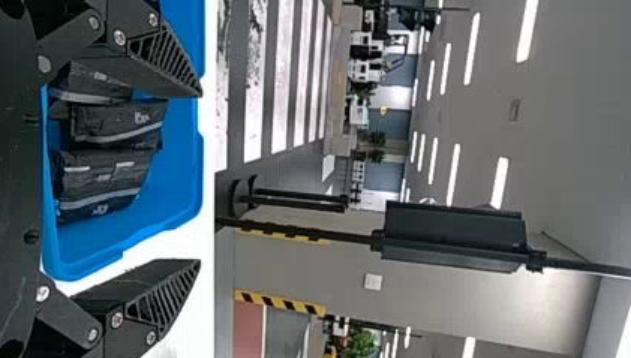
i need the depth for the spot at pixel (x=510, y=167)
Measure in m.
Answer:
Around 3.914 metres.
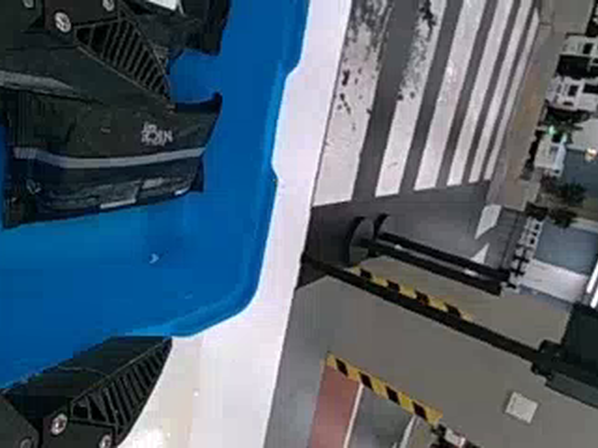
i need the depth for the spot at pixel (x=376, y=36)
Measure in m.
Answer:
Around 1.990 metres.
